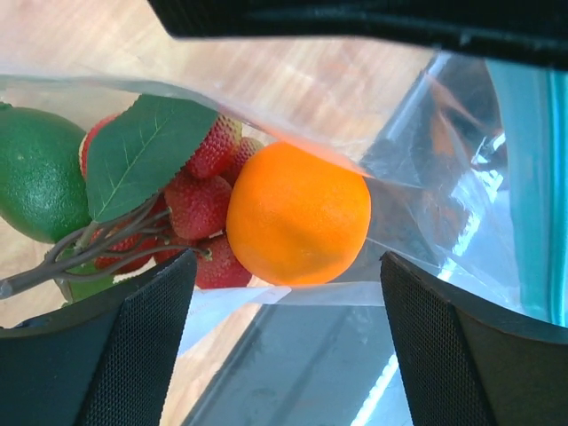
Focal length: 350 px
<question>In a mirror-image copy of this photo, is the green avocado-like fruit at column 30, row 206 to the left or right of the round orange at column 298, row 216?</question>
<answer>right</answer>
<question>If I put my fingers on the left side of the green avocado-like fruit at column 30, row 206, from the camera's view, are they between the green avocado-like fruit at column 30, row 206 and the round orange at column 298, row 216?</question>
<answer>no</answer>
